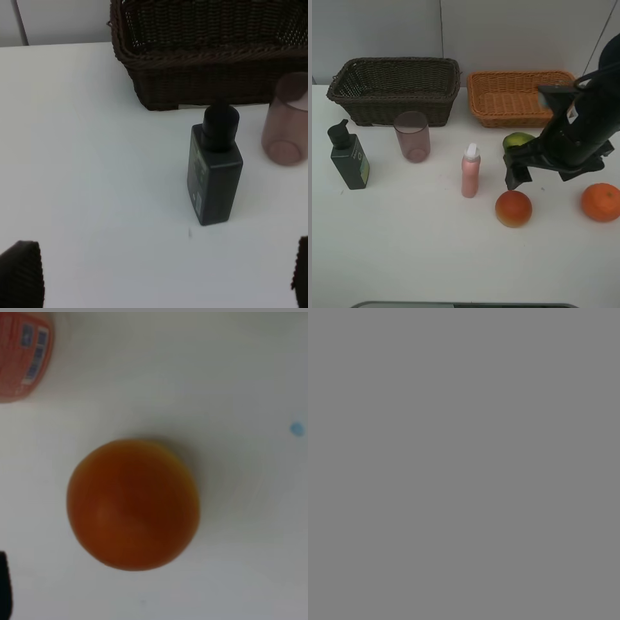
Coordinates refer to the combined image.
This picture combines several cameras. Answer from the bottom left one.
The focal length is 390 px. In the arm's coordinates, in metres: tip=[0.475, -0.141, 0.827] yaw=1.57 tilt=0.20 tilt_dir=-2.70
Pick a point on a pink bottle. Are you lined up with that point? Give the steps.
Pink bottle: pixel (0, 353)
Spot straight below the gripper: (170, 504)
Gap right in the picture: about -0.070 m
Gap up in the picture: about 0.068 m
Picture right, in the arm's axes = (cos(yaw), sin(yaw)) = (cos(1.57), sin(1.57)) = (0.001, 1.000)
Picture up, in the arm's axes = (-sin(yaw), cos(yaw)) = (-1.000, 0.001)
Move = gap right * picture right + gap up * picture up = -0.070 * (0.001, 1.000) + 0.068 * (-1.000, 0.001) = (-0.068, -0.070) m
Goal = tip + move = (0.475, -0.141) + (-0.068, -0.070) = (0.407, -0.211) m
Distance to move = sqrt((-0.068)^2 + (-0.070)^2) = 0.098 m
Lined up (within 0.02 m)? 0.098 >= 0.02, so no
